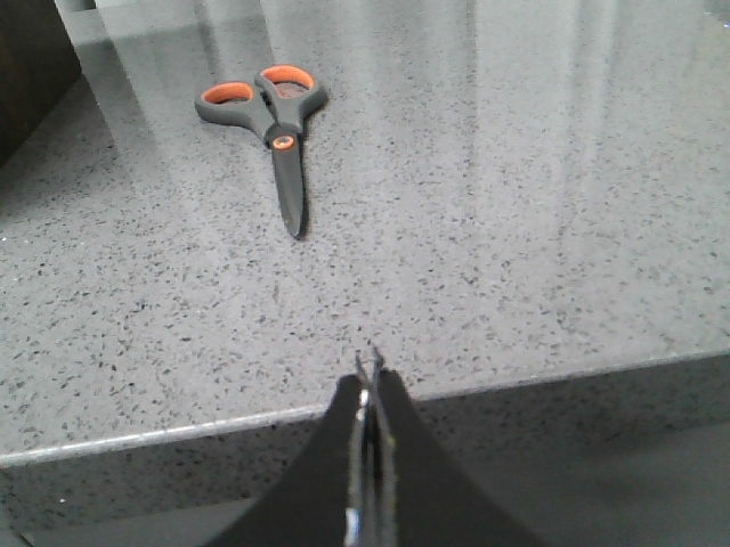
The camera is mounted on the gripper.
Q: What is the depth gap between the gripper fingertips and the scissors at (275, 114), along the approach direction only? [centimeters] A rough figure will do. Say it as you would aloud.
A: twenty-four centimetres
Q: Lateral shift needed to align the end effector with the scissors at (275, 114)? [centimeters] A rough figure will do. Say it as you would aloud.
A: left by five centimetres
